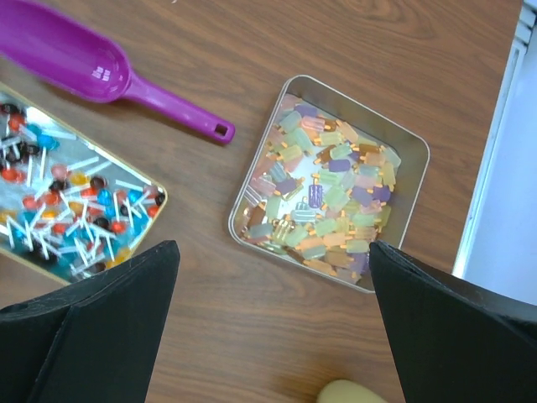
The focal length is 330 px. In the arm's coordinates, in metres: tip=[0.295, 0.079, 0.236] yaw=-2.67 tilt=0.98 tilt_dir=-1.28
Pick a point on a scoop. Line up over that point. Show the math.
Scoop: pixel (65, 54)
Where the gripper would land: (221, 239)
Error right in the image ≈ -0.154 m
Error up in the image ≈ 0.175 m
Image right, in the arm's axes = (cos(yaw), sin(yaw)) = (cos(-2.67), sin(-2.67)) = (-0.891, -0.454)
Image up, in the arm's axes = (-sin(yaw), cos(yaw)) = (0.454, -0.891)
Move = error right * image right + error up * image up = -0.154 * (-0.891, -0.454) + 0.175 * (0.454, -0.891) = (0.217, -0.086) m
Target = tip + move = (0.295, 0.079) + (0.217, -0.086) = (0.512, -0.007) m
Length of the move = sqrt(0.217^2 + (-0.086)^2) = 0.233 m
Lined up before the move (within 0.02 m)? 0.233 >= 0.02, so no
